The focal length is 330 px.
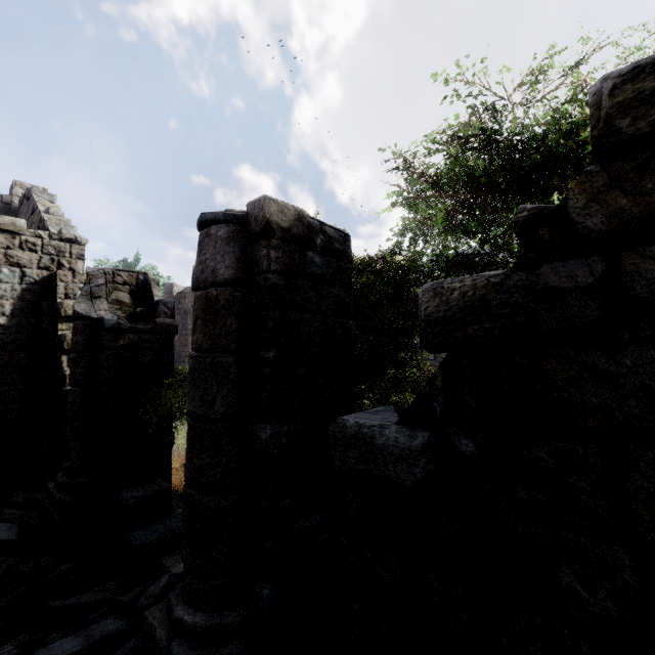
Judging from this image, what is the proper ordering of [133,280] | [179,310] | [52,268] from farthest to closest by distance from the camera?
[179,310], [52,268], [133,280]

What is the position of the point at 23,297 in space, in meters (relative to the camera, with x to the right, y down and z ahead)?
(-8.67, -0.86, 9.33)

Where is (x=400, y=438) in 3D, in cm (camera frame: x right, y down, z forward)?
(50, 75, 222)

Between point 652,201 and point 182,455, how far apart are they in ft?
48.9

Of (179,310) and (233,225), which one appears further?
(179,310)

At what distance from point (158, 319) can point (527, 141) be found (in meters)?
6.57

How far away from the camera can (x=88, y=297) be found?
650 centimetres

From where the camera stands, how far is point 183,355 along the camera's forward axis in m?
28.9

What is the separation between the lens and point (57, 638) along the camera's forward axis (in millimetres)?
3496

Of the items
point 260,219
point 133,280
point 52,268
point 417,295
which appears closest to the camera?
point 260,219

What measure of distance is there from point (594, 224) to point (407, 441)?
63.5 inches

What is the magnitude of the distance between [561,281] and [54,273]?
40.6ft

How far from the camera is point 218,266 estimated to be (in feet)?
10.1

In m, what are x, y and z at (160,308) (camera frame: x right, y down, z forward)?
(-3.51, -0.40, 6.87)

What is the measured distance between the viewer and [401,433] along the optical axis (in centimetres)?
222

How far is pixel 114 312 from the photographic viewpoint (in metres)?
6.75

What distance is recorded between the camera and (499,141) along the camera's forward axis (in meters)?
3.31

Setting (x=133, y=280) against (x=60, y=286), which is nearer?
(x=133, y=280)

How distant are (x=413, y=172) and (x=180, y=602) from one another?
5460mm

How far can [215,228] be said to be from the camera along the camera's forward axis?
3.11 metres

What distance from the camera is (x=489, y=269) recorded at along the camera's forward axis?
14.9 ft

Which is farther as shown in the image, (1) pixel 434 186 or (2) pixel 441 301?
(1) pixel 434 186

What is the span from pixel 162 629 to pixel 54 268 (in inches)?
423
